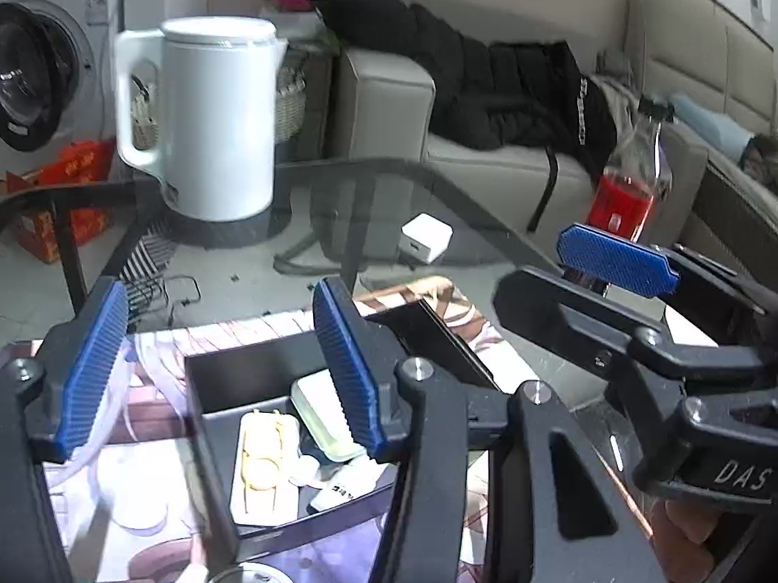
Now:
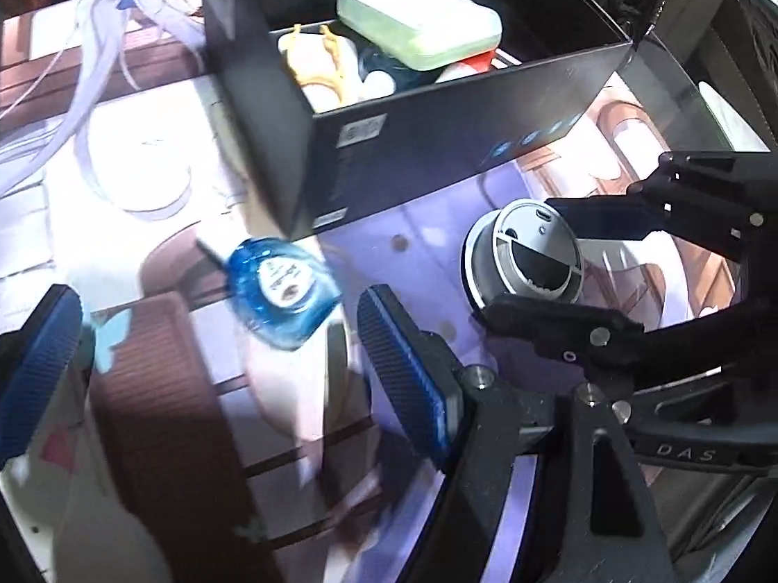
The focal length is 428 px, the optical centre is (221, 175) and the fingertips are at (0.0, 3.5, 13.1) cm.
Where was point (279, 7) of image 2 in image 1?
[245, 391]
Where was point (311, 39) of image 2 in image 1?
[266, 420]
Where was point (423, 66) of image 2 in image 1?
[338, 459]
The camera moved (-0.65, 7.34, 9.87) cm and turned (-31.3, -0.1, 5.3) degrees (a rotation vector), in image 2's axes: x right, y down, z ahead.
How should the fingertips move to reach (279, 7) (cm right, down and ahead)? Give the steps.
Match in image 1: (245, 391)
Lens distortion: too large to triangulate
Depth ≈ 20.8 cm
Right of the camera ≈ 3.0 cm
Down from the camera ≈ -8.7 cm
From the fingertips = (right, down, depth) - fingertips = (3.0, -8.7, 20.8) - (0.0, 3.5, 13.1) = (3.0, -12.2, 7.7) cm
Between the fingers? no
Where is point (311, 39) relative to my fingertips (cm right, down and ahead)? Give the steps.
Match in image 1: (266, 420)
Lens distortion: too large to triangulate
Depth ≈ 20.6 cm
Right of the camera ≈ 4.6 cm
Down from the camera ≈ -6.9 cm
From the fingertips = (right, down, depth) - fingertips = (4.6, -6.9, 20.6) - (0.0, 3.5, 13.1) = (4.6, -10.4, 7.5) cm
Between the fingers? no
